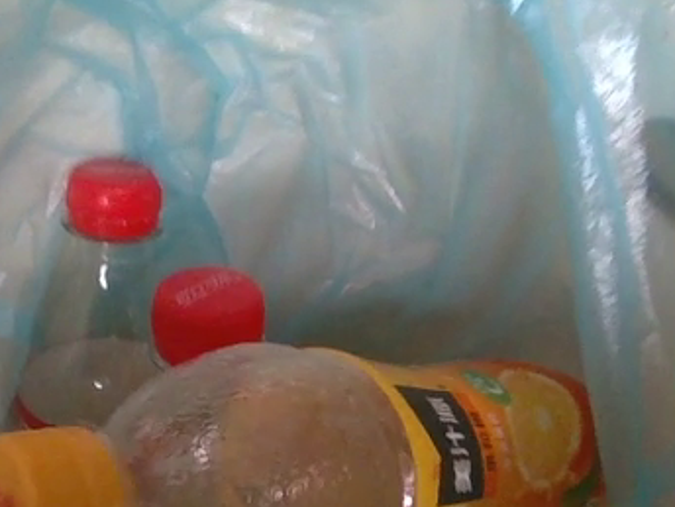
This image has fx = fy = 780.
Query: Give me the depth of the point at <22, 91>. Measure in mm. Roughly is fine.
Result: 206 millimeters
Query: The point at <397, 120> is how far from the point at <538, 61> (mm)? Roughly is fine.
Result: 49 millimeters
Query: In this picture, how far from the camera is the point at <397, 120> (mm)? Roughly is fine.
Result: 246 millimeters
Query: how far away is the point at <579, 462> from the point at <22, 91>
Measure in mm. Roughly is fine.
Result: 187 millimeters
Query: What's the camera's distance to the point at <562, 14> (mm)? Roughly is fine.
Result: 203 millimeters
